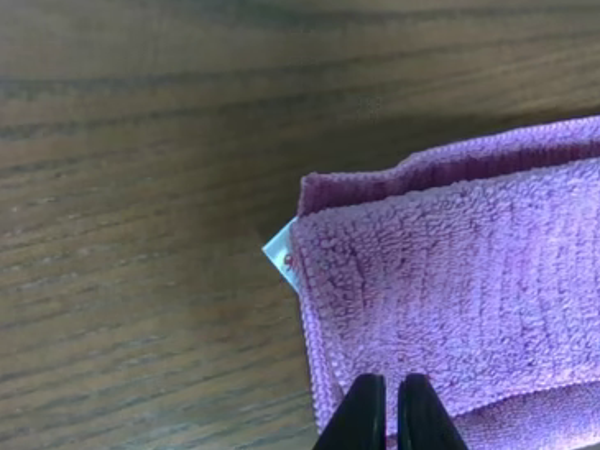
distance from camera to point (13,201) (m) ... 0.182
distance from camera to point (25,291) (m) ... 0.178
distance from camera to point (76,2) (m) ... 0.192
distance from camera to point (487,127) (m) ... 0.190
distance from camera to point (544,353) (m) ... 0.169
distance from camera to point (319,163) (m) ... 0.187
